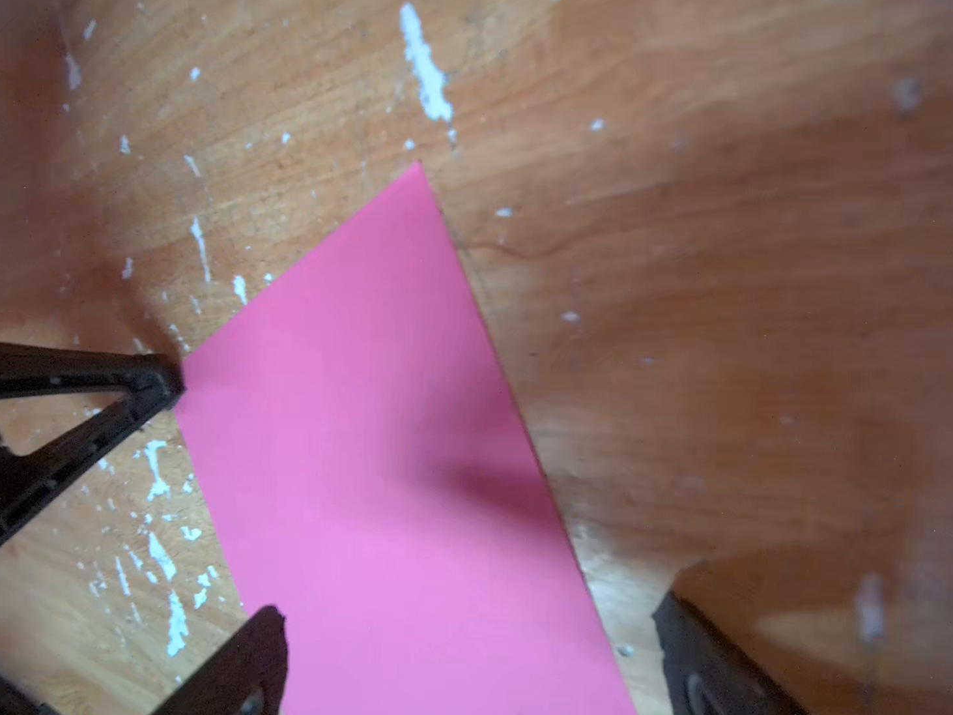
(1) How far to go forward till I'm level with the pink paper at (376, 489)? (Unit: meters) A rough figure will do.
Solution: 0.04
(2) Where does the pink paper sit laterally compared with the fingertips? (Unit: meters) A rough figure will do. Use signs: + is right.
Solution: -0.03
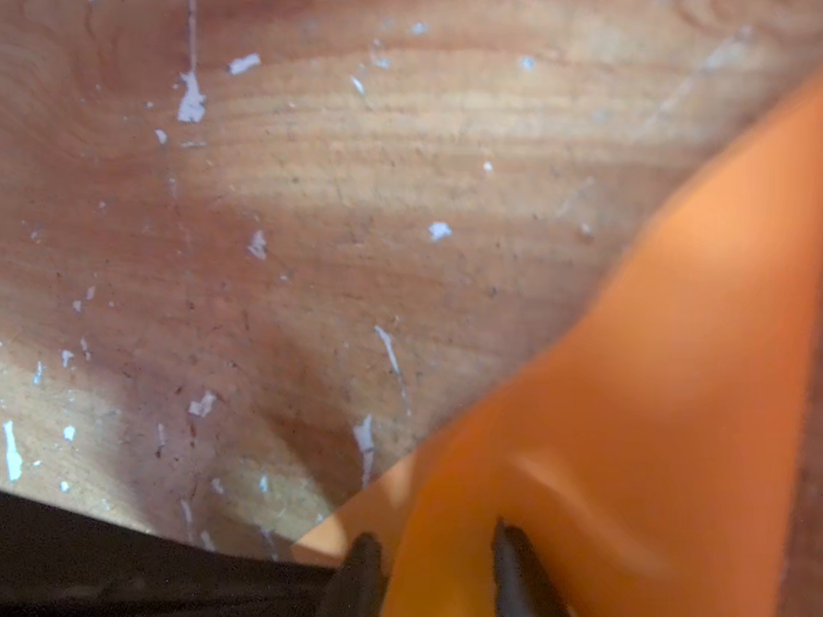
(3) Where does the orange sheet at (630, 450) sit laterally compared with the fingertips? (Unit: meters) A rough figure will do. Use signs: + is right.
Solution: +0.03
